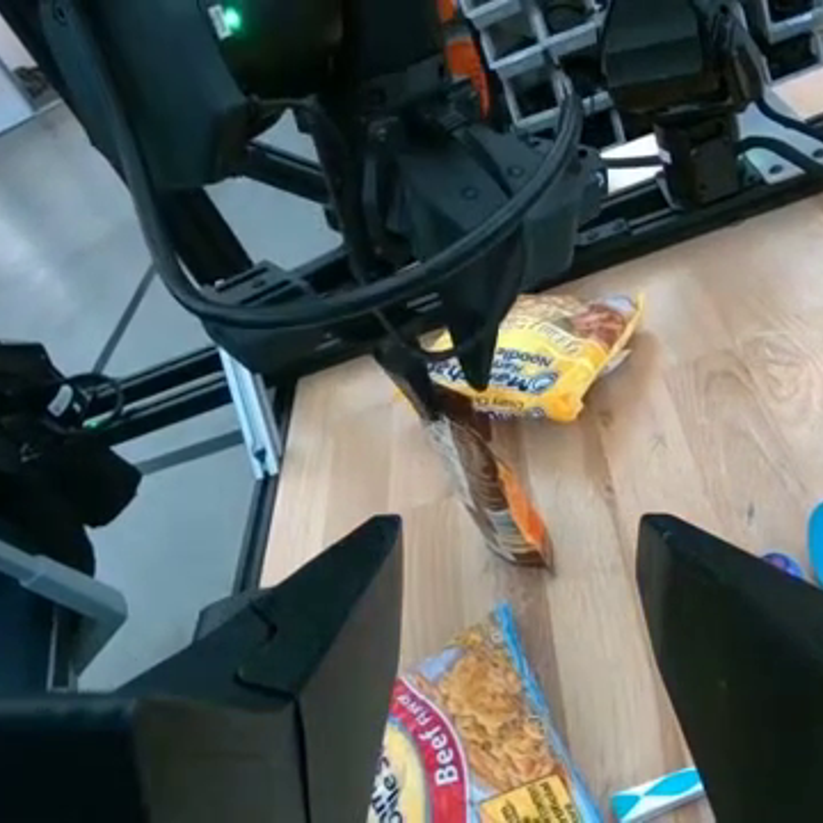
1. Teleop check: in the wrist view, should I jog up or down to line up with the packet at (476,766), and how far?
17.7 centimeters down
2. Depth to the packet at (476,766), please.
29.2 centimeters
